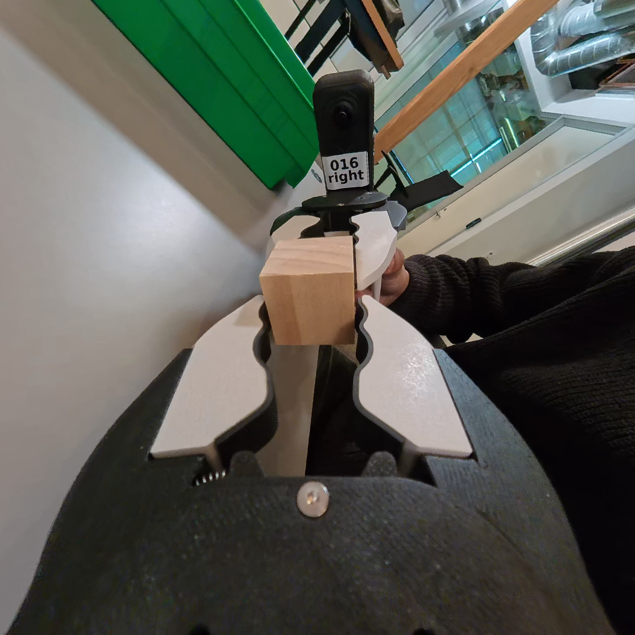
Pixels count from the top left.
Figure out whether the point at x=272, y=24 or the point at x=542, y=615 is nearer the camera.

point at x=542, y=615

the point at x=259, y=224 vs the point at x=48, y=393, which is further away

point at x=259, y=224

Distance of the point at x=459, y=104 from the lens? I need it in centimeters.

459.9

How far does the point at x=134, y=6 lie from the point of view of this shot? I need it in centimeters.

24.6

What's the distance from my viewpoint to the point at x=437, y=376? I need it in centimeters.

8.0

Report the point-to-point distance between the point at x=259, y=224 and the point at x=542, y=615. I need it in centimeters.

30.5

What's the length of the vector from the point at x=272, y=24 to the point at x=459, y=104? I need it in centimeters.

589.4

